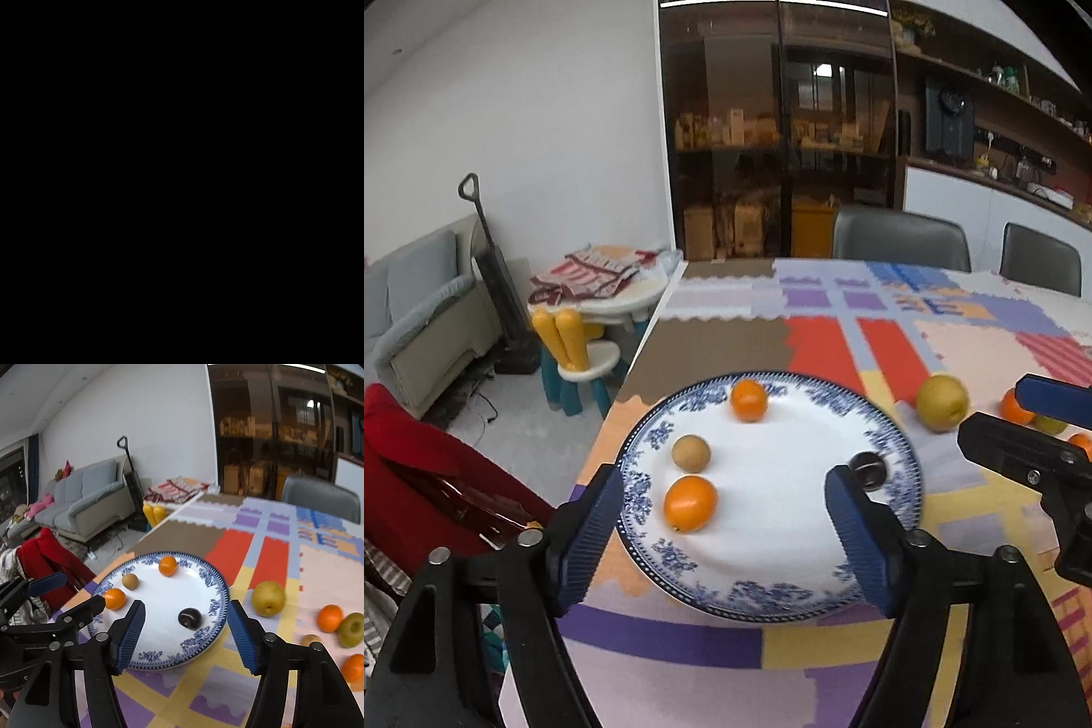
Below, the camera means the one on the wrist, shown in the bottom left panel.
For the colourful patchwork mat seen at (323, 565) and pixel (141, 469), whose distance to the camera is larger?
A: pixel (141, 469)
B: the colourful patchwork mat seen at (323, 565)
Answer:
A
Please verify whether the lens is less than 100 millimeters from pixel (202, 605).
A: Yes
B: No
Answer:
B
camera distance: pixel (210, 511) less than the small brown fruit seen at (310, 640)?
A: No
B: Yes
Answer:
A
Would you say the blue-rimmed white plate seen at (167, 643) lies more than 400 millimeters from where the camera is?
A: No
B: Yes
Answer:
A
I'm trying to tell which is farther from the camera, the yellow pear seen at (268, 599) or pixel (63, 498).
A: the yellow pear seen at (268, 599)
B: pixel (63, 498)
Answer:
B
